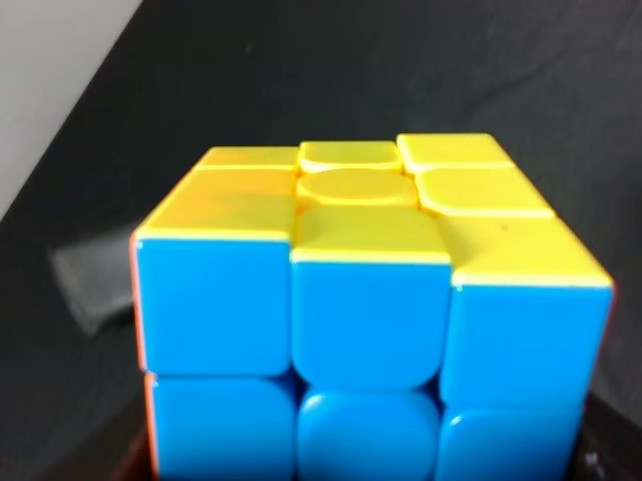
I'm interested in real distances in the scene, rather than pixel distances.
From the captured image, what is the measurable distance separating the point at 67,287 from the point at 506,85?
31.1cm

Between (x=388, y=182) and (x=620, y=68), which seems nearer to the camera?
(x=388, y=182)

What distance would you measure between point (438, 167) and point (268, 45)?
38.0 cm

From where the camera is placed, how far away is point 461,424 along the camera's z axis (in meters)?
0.077

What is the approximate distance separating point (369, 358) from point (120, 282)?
35.5cm

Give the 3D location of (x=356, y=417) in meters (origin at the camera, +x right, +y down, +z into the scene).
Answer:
(0.005, 0.023, 0.078)

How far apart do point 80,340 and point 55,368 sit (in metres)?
0.028

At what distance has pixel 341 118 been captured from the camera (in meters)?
0.417

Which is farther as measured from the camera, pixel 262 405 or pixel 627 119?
pixel 627 119

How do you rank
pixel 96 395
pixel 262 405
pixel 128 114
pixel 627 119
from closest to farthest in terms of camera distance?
1. pixel 262 405
2. pixel 627 119
3. pixel 96 395
4. pixel 128 114

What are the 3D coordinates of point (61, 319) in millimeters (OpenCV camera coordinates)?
(-192, 61, 459)

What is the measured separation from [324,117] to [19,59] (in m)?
0.250

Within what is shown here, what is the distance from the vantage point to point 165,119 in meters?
0.472

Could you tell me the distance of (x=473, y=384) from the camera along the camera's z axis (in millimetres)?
75

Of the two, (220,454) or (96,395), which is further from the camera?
(96,395)

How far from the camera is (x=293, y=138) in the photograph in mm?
427

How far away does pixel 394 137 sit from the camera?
0.399 m

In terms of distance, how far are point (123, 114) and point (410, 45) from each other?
0.762 feet

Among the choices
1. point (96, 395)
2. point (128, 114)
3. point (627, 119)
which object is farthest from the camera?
point (128, 114)

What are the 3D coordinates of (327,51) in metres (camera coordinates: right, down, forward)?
(0.005, -0.132, 0.434)

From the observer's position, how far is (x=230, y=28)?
0.471 meters

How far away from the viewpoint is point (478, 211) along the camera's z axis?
0.084m

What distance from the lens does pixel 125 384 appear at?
0.425 metres
